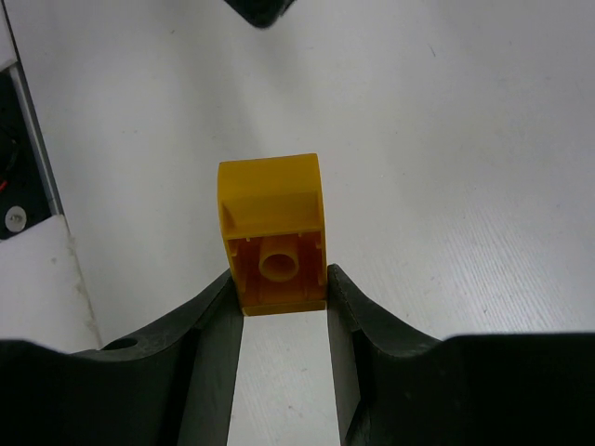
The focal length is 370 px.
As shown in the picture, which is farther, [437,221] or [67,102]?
[67,102]

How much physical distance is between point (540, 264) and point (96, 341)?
1.422 ft

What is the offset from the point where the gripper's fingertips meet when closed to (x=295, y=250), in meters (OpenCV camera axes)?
(0.004, -0.011, -0.030)

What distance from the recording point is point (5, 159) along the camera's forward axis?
0.410 metres

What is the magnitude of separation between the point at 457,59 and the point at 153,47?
12.41 inches

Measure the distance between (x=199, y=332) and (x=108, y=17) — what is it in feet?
1.547

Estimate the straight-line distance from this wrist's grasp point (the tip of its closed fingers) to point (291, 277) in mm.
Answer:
27

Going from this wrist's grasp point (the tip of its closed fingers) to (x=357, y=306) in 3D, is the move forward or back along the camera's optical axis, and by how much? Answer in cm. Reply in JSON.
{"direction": "back", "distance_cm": 5.1}

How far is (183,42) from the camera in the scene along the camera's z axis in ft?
1.291

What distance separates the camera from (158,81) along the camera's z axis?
0.397 meters

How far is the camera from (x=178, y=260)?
374 millimetres

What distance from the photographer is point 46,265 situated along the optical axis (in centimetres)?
40.6

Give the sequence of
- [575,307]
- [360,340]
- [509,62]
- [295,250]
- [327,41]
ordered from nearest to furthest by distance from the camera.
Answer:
[360,340] < [295,250] < [575,307] < [509,62] < [327,41]

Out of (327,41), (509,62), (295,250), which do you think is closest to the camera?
(295,250)

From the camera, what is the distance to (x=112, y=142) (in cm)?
40.4

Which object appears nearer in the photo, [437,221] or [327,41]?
[437,221]

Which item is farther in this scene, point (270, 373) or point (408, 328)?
point (270, 373)

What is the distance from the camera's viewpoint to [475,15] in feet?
1.073

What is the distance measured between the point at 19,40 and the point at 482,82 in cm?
53.1

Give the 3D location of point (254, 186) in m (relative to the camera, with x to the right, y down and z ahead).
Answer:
(-0.013, -0.012, 0.110)

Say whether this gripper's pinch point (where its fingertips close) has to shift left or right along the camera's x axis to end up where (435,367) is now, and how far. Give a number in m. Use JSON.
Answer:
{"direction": "right", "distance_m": 0.020}

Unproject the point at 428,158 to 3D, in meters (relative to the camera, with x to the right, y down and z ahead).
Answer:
(0.115, -0.060, 0.327)

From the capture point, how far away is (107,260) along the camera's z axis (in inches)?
15.48

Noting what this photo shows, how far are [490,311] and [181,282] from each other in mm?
287

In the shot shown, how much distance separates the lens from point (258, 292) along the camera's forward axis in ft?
0.427

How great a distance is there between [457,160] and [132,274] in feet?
1.113

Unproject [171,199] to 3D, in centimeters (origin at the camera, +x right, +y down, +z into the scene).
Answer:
(-13.3, -2.7, 38.2)
